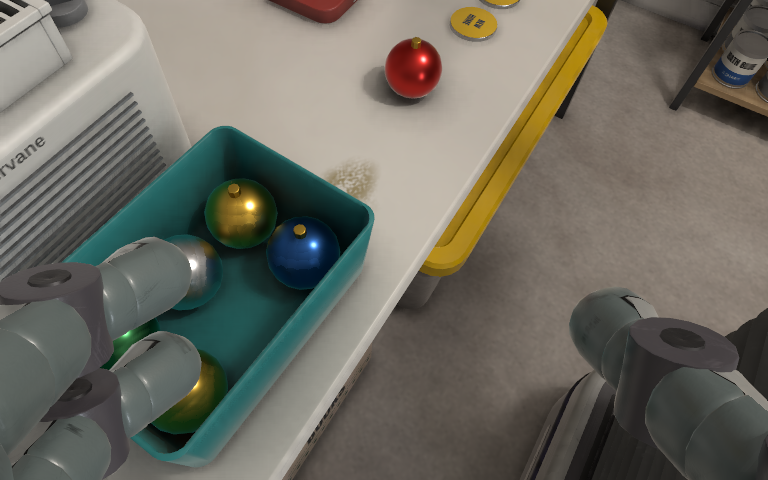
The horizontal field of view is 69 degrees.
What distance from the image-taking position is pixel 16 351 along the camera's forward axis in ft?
0.260

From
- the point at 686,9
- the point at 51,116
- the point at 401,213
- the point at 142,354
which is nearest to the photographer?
the point at 142,354

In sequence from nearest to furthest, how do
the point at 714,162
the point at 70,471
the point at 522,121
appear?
the point at 70,471
the point at 522,121
the point at 714,162

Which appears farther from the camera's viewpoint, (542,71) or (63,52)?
(542,71)

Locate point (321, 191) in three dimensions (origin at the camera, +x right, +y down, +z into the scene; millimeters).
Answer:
(-49, -38, 443)

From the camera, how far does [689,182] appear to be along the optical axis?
1551 mm

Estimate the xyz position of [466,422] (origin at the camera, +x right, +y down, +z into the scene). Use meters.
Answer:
(0.175, 0.388, 1.190)

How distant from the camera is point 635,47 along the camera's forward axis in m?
1.830

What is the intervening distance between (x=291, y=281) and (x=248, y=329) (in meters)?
0.055

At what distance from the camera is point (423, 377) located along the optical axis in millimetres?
1236

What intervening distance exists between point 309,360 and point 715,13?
1.971m

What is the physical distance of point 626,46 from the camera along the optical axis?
1.831 meters

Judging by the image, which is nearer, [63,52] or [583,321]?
[583,321]

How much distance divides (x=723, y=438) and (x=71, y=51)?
1.409ft

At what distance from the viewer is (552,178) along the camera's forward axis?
5.043ft

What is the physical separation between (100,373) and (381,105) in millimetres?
508

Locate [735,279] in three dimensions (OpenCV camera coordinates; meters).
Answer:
(0.877, 0.099, 1.398)

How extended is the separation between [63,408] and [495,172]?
1.008m

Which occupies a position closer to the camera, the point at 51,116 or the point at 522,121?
the point at 51,116

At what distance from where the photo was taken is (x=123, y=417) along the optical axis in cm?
10.9

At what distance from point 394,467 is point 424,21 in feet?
2.835

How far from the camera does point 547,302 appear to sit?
1343 mm

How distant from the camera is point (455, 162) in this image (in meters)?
0.552
